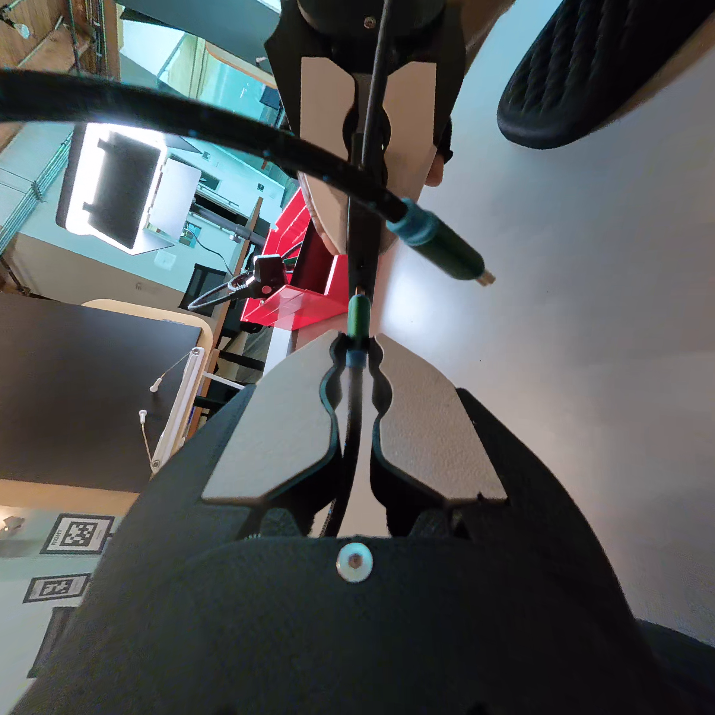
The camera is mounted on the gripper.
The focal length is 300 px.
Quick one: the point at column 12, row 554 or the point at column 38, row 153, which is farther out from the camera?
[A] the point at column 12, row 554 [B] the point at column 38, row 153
B
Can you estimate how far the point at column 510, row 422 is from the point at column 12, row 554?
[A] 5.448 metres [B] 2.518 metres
A
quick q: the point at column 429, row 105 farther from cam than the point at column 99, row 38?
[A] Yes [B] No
B
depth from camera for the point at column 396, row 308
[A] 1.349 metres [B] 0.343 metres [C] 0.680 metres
B
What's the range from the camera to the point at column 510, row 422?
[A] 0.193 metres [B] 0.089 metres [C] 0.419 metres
A
